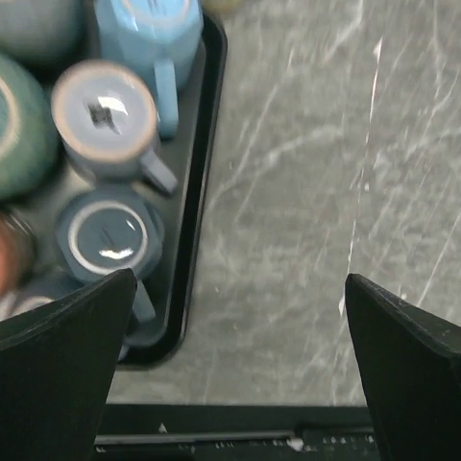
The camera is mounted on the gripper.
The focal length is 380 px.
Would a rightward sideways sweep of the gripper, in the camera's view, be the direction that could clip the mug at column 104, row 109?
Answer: no
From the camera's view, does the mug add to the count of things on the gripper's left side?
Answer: yes
